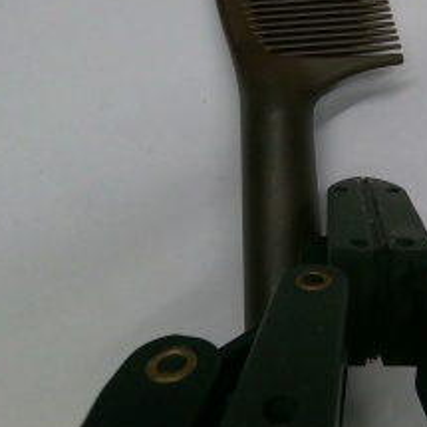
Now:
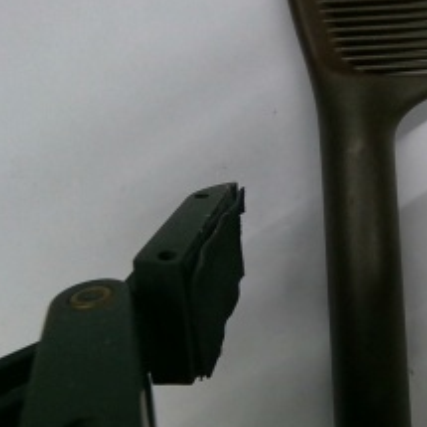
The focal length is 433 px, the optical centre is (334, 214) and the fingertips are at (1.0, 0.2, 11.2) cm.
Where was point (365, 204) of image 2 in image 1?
[282, 166]
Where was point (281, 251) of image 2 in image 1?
[201, 231]
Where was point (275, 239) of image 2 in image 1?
[196, 220]
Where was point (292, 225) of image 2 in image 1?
[214, 206]
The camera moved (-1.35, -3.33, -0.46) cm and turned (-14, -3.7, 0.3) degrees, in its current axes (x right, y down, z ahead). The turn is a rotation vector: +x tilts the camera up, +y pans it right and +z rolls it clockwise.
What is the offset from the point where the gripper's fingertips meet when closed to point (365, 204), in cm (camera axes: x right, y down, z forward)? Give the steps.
Same point in image 1: (282, 166)
Lens distortion: small
Corrected for the turn = (282, 166) rotated by (14, 3.7, -0.3) degrees = (308, 54)
Disparity in y = 54 - 204 = -150 px
Pixels from centre = 54 - 214 = -160 px
Depth = (focal length · move down - pixels from centre · move ahead) / disparity = (433 · (-3.33) - (-160) · (-0.46)) / (-150) = (-1441.89 - 73.6) / (-150) = -1515.49 / (-150) = 10.1 cm
Right of the camera = (x - centre x) · depth / focal length = (365 - 334) · 10.1 / 433 = 0.7 cm
Down from the camera = (y - centre y) · depth / focal length = (204 - 214) · 10.1 / 433 = -0.2 cm
Offset = (right, down, depth) - fingertips = (0.7, -0.2, 10.1) - (1.0, 0.2, 11.2) = (-0.3, -0.4, -1.1) cm
Is that point where the fingertips would close? yes
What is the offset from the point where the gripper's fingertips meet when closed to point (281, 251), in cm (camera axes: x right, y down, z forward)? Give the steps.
Same point in image 1: (201, 231)
Lens distortion: small
Corrected for the turn = (201, 231) rotated by (14, 3.7, -0.3) degrees = (229, 125)
Disparity in y = 125 - 251 = -126 px
Pixels from centre = 125 - 214 = -89 px
Depth = (focal length · move down - pixels from centre · move ahead) / disparity = (433 · (-3.33) - (-89) · (-0.46)) / (-126) = (-1441.89 - 40.94) / (-126) = -1482.83 / (-126) = 11.8 cm
Right of the camera = (x - centre x) · depth / focal length = (281 - 334) · 11.8 / 433 = -1.4 cm
Down from the camera = (y - centre y) · depth / focal length = (251 - 214) · 11.8 / 433 = 1.0 cm
Offset = (right, down, depth) - fingertips = (-1.4, 1.0, 11.8) - (1.0, 0.2, 11.2) = (-2.4, 0.8, 0.6) cm
Is that point where the fingertips would close? maybe
